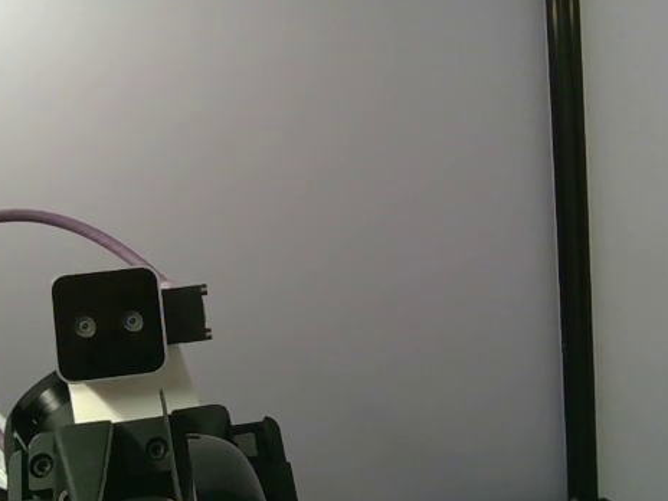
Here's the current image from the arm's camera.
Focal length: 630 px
Prompt: Camera-wise, the surface at x=179, y=66 or the surface at x=527, y=68, which is closer?
[1] the surface at x=179, y=66
[2] the surface at x=527, y=68
Response: [1] the surface at x=179, y=66

Prompt: In this picture, how far from the camera is the surface at x=493, y=386?
[1] 0.95 m
[2] 0.56 m
Response: [1] 0.95 m

Prompt: farther from camera: the surface at x=408, y=246 than the surface at x=49, y=71?
[1] Yes
[2] No
Response: [1] Yes

Prompt: Quick check: how far is the surface at x=179, y=66 from the surface at x=527, y=68?
[1] 0.95 m
[2] 0.47 m
Response: [2] 0.47 m

Prompt: Find the depth of the surface at x=459, y=246.
[1] 0.89 m
[2] 0.43 m
Response: [1] 0.89 m

Prompt: Can you tell how far the surface at x=271, y=277 is from the camera?
[1] 0.44 m
[2] 0.79 m
Response: [2] 0.79 m

Prompt: Tell me the distance between the surface at x=459, y=246 and the surface at x=271, y=277.
[1] 0.27 m
[2] 0.17 m
Response: [1] 0.27 m

